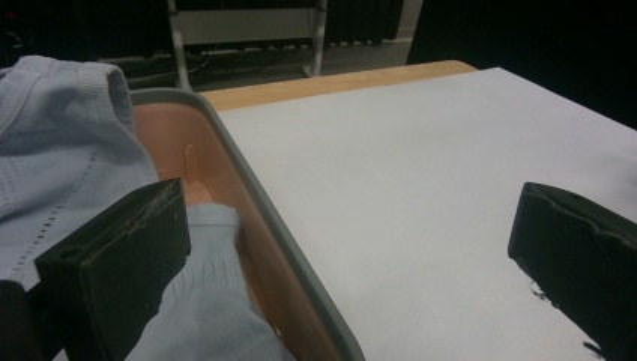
How far off is point (x=460, y=322) from whoever took this picture (centimetres)? Tell me briefly.
Answer: Its depth is about 22.8 centimetres.
Does point (x=138, y=300) appear closer to the camera than point (x=466, y=229) in this picture?
Answer: Yes.
Need to know the nearer one: point (x=105, y=17) or point (x=541, y=133). Tell me briefly.
Answer: Point (x=541, y=133), I think.
What is the distance between the camera and point (x=290, y=71) (centimetres)? Tell me briefly.
Answer: It's roughly 201.0 centimetres from the lens.
Depth estimate for point (x=413, y=60), please. Report lengths in centimetres. Tell me briefly.
Answer: Looks like 161.2 centimetres.
